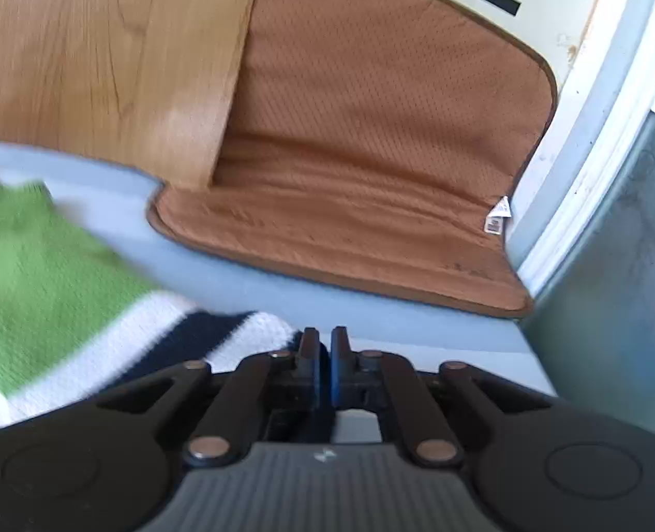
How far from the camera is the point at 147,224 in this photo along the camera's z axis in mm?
295

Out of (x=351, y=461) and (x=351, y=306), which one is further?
(x=351, y=306)

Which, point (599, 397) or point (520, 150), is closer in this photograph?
point (599, 397)

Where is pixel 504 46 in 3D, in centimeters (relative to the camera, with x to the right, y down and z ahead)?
(17.8, -21.5, 31.0)

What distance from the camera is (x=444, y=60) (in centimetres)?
31.3

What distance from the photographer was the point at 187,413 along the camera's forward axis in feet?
0.239

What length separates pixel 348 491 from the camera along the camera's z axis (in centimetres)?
4.9

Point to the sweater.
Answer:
(19, 264)

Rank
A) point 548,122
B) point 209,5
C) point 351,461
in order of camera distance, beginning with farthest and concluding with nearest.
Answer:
point 548,122 > point 209,5 > point 351,461

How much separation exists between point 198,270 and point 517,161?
35.5 centimetres

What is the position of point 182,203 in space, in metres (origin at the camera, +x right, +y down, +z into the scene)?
(-0.130, -0.055, 0.326)

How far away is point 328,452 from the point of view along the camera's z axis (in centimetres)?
5.7

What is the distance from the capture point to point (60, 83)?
293mm

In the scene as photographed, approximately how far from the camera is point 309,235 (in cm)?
34.3

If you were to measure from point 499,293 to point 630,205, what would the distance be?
176 millimetres

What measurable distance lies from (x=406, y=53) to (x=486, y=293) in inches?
9.73

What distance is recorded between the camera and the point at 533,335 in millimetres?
419

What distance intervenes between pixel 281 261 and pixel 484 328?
0.630ft
